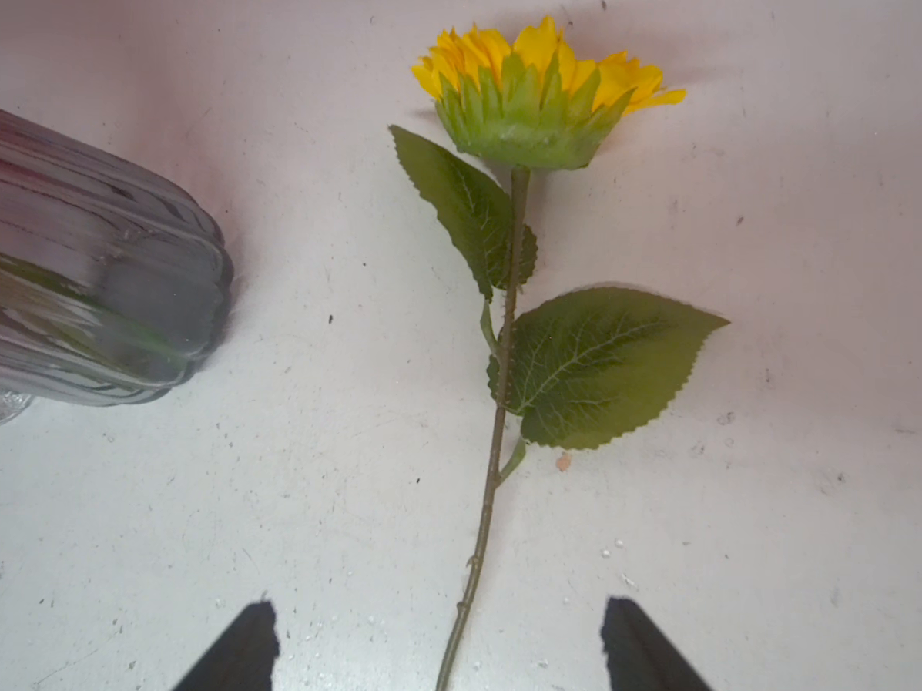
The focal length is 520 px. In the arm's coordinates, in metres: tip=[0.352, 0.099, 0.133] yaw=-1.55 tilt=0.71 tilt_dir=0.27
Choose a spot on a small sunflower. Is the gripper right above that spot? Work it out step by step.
Small sunflower: pixel (539, 91)
Spot straight below the gripper: (509, 535)
Offset right in the picture ~ 0.019 m
Offset up in the picture ~ 0.144 m
Picture right, in the arm's axes = (cos(yaw), sin(yaw)) = (cos(-1.55), sin(-1.55)) = (0.021, -1.000)
Picture up, in the arm's axes = (-sin(yaw), cos(yaw)) = (1.000, 0.021)
Move = offset right * picture right + offset up * picture up = 0.019 * (0.021, -1.000) + 0.144 * (1.000, 0.021) = (0.144, -0.016) m
New position = tip + move = (0.352, 0.099) + (0.144, -0.016) = (0.496, 0.083) m
Distance to move = sqrt(0.144**2 + (-0.016)**2) = 0.145 m
Lined up (within 0.02 m)? 0.145 >= 0.02, so no
